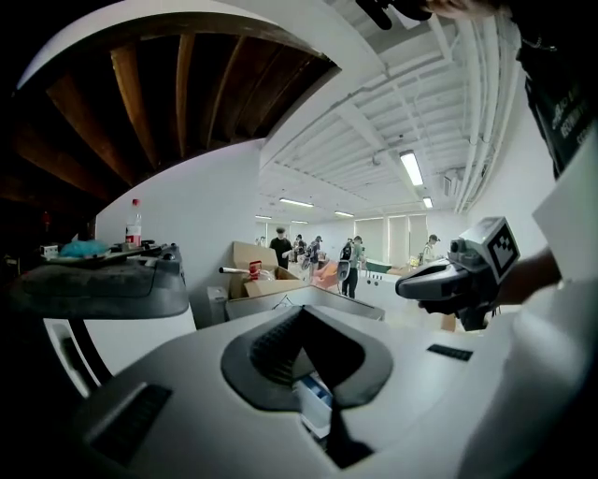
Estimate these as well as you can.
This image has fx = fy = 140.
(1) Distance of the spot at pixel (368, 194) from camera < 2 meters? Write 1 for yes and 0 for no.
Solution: 0
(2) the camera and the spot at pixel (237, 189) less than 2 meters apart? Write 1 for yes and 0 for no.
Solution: 1
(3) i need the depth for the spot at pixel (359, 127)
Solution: around 1.24 meters
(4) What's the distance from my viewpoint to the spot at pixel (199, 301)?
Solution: around 1.28 meters
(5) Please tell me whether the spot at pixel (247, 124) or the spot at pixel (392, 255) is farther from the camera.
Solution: the spot at pixel (392, 255)
